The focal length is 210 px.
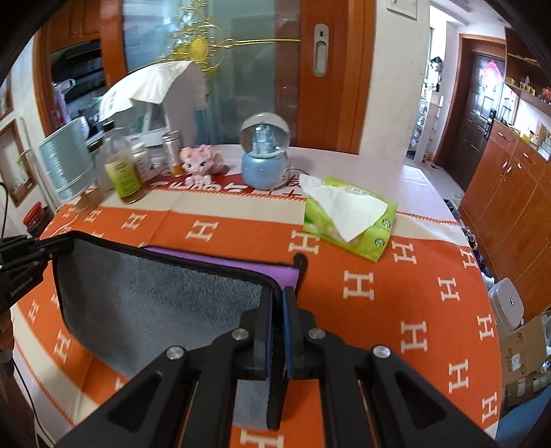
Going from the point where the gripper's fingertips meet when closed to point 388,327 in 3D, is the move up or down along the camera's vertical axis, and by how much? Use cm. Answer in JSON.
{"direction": "down", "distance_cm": 8.3}

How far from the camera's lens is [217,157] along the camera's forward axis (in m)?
0.442

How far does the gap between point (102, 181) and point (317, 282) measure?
24.33 inches

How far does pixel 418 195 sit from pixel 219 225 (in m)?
0.466

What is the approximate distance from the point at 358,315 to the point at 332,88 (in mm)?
548

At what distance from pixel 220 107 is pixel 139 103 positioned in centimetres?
27.6

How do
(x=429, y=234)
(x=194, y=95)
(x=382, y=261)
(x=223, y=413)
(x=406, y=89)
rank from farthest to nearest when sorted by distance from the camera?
(x=194, y=95)
(x=406, y=89)
(x=429, y=234)
(x=382, y=261)
(x=223, y=413)

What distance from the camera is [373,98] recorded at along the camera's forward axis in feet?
1.441

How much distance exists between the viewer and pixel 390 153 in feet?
1.810

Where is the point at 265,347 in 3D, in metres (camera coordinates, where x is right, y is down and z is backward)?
(-0.004, 0.043, -0.074)

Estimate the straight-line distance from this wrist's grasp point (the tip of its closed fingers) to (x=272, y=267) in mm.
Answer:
158

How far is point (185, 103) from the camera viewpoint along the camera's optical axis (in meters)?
0.464

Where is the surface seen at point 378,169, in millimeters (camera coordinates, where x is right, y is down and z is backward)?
(282, -186, -512)

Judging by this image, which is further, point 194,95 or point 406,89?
point 194,95

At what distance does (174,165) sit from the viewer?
0.458 metres

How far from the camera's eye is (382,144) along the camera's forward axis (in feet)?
1.759

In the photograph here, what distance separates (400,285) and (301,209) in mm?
219

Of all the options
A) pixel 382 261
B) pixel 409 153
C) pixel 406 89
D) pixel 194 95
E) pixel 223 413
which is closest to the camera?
pixel 223 413

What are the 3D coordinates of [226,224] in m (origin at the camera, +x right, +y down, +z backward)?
(-0.086, -0.021, -0.359)

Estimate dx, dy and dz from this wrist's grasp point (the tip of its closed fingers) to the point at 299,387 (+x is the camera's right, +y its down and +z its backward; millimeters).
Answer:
(24, 129, -58)

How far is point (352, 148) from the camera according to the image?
22.23 inches

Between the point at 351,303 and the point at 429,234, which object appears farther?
the point at 429,234

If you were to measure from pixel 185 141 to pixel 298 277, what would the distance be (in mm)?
509

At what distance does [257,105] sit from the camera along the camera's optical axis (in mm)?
569

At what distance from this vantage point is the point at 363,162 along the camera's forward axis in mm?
535

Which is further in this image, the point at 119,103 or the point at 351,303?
the point at 119,103

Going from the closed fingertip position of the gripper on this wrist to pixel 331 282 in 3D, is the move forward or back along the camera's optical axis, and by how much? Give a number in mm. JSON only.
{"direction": "forward", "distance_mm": 152}
